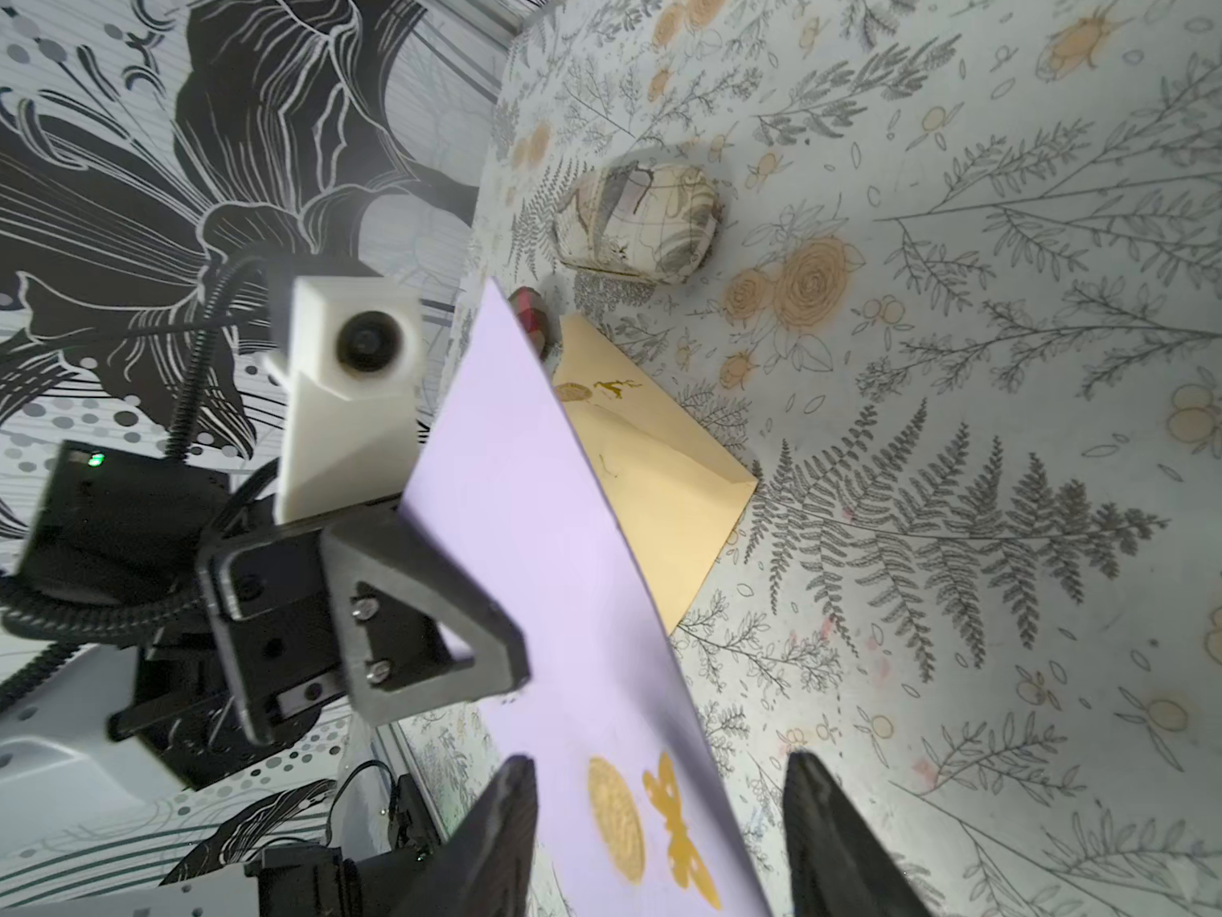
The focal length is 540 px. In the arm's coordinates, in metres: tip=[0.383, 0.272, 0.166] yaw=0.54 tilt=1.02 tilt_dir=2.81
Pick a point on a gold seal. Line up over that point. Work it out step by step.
Gold seal: at (615, 812)
Going straight down, the gripper lands at: (706, 772)
Offset right in the picture: about -0.039 m
Offset up in the picture: about -0.016 m
Picture right, in the arm's axes = (cos(yaw), sin(yaw)) = (cos(0.54), sin(0.54)) = (0.858, 0.514)
Picture up, in the arm's axes = (-sin(yaw), cos(yaw)) = (-0.514, 0.858)
Move = offset right * picture right + offset up * picture up = -0.039 * (0.858, 0.514) + (-0.016) * (-0.514, 0.858) = (-0.025, -0.034) m
Target = tip + move = (0.383, 0.272) + (-0.025, -0.034) = (0.358, 0.238) m
Length of the move = sqrt((-0.025)^2 + (-0.034)^2) = 0.042 m
Lined up to begin with (within 0.02 m)? 0.042 >= 0.02, so no
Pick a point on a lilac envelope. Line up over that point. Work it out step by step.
Lilac envelope: at (502, 493)
Going straight down, the gripper lands at: (706, 772)
Offset right in the picture: about -0.051 m
Offset up in the picture: about 0.055 m
Picture right, in the arm's axes = (cos(yaw), sin(yaw)) = (cos(0.54), sin(0.54)) = (0.858, 0.514)
Picture up, in the arm's axes = (-sin(yaw), cos(yaw)) = (-0.514, 0.858)
Move = offset right * picture right + offset up * picture up = -0.051 * (0.858, 0.514) + 0.055 * (-0.514, 0.858) = (-0.072, 0.021) m
Target = tip + move = (0.383, 0.272) + (-0.072, 0.021) = (0.311, 0.293) m
Length of the move = sqrt((-0.072)^2 + 0.021^2) = 0.075 m
Lined up to begin with (within 0.02 m)? 0.075 >= 0.02, so no
